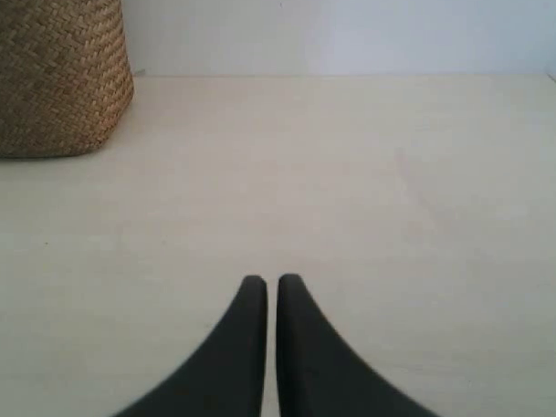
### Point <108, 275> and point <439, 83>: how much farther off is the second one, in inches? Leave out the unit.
10.7

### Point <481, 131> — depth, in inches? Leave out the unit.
20.6

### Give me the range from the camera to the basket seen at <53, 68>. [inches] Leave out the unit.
16.7

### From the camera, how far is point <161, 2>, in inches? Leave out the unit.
23.2

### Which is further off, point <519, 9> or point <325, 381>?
point <519, 9>

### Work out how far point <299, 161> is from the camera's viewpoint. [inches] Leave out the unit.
18.9

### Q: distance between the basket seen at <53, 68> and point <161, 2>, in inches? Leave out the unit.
8.9

